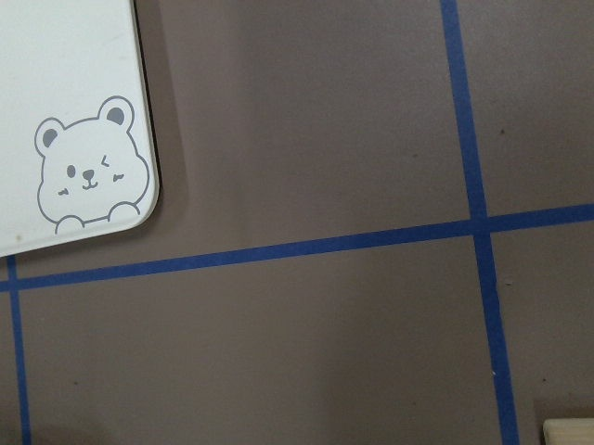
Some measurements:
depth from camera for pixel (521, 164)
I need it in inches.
10.5
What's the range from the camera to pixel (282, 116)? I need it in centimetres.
31.4
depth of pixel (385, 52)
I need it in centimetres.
29.3
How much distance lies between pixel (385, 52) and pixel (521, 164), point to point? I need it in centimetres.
11.6
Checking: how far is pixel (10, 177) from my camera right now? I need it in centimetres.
39.0
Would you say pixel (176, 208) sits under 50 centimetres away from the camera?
Yep.
